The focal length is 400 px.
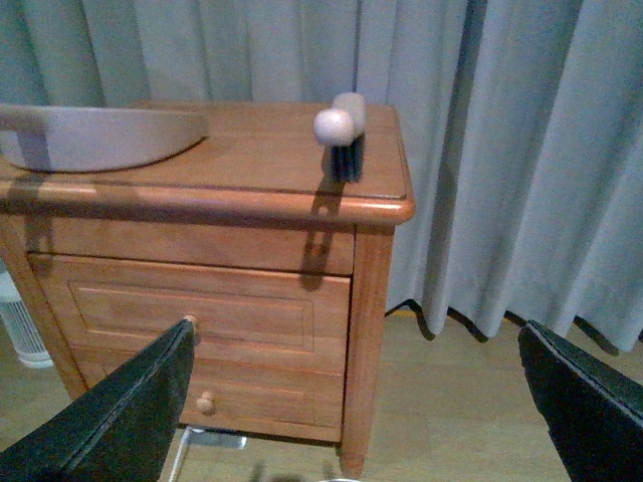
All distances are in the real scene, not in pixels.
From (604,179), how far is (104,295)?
0.800 m

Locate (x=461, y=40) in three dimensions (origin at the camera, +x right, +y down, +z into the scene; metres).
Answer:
(0.233, -0.342, 0.660)

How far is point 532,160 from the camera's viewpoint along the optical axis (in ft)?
2.283

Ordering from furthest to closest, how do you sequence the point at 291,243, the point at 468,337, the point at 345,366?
the point at 468,337, the point at 345,366, the point at 291,243

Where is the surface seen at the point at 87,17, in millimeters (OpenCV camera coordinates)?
(-396, -388, 673)

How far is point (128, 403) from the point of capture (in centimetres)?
7.2

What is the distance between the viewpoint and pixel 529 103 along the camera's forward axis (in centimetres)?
68.0

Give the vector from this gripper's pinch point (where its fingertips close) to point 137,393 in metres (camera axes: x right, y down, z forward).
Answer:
(-0.042, 0.005, -0.026)

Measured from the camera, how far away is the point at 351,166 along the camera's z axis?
14.70 inches

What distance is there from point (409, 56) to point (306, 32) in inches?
6.96

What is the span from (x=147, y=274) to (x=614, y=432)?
439mm

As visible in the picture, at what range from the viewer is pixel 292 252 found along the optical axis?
15.69 inches

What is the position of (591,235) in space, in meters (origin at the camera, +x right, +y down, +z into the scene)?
(0.498, -0.019, 0.731)

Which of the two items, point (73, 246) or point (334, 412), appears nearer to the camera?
point (73, 246)

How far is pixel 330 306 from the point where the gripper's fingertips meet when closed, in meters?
0.338

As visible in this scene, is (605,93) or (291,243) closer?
(291,243)

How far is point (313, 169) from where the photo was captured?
40.9cm

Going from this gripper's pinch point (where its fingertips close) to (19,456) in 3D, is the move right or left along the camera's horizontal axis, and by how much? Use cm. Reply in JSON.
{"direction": "left", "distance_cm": 5.3}

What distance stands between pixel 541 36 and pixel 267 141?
0.478m

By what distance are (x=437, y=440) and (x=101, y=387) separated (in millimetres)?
786

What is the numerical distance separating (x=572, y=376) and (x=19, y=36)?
89.7 cm

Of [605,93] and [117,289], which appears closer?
[117,289]

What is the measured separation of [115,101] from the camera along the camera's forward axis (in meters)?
0.753

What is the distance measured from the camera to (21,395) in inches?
31.40

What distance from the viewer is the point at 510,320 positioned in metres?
1.019

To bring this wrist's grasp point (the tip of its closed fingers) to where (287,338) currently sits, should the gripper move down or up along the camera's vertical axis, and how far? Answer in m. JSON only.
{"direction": "down", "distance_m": 0.086}

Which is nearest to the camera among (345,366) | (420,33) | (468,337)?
(345,366)
